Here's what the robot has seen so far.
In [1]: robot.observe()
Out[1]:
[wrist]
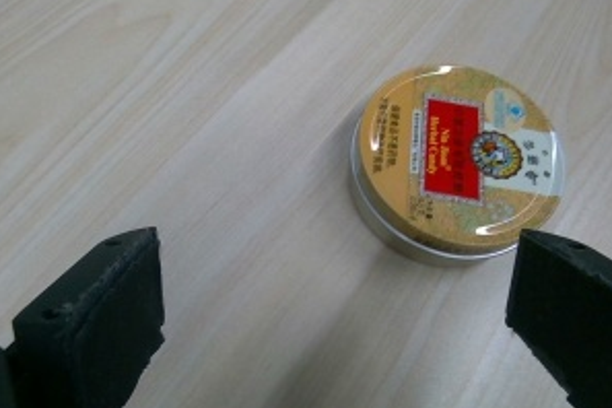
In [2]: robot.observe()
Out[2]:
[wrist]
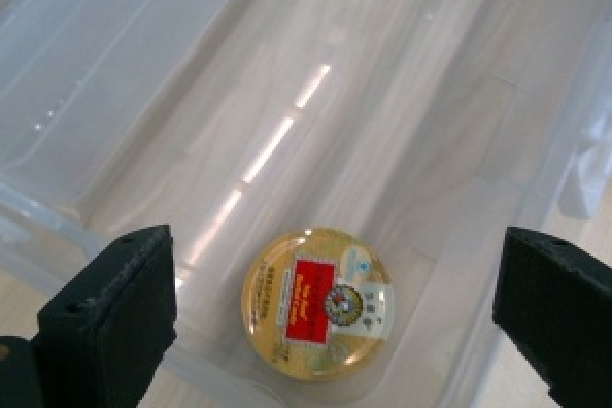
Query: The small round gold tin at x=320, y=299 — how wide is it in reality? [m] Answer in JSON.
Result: {"result_m": 0.068}
